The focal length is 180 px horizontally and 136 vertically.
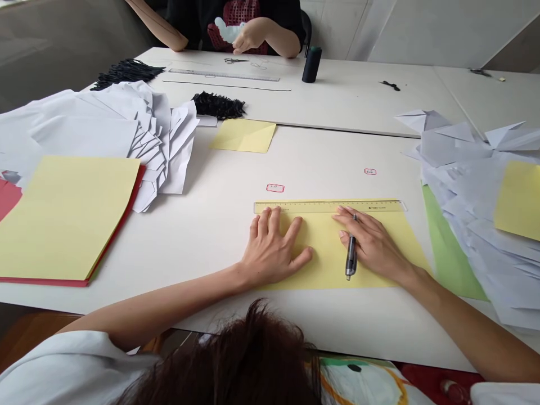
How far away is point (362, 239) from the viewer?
283mm

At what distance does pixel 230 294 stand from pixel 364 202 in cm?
32.8

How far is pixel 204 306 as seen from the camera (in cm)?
23.7

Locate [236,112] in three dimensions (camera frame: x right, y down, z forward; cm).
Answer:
(-9.5, -33.7, 50.1)

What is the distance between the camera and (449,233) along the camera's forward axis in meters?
0.34

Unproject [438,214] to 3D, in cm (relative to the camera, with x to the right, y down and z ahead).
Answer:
(34.4, 3.3, 35.9)

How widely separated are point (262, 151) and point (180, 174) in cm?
20.2

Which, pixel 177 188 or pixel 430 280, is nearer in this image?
pixel 430 280

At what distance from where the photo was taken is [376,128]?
477 mm

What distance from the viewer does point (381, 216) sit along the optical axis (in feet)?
1.16

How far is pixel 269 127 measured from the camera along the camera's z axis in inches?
19.16

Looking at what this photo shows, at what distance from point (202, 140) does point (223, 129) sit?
0.07 metres

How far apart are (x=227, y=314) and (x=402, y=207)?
0.40 meters

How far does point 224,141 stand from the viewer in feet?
1.53

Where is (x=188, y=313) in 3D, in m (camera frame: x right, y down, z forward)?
(-0.107, 0.191, 0.233)

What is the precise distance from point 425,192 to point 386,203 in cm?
10.6

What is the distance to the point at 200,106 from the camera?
481mm

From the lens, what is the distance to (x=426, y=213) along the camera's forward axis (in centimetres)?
36.5

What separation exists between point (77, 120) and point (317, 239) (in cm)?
62.7
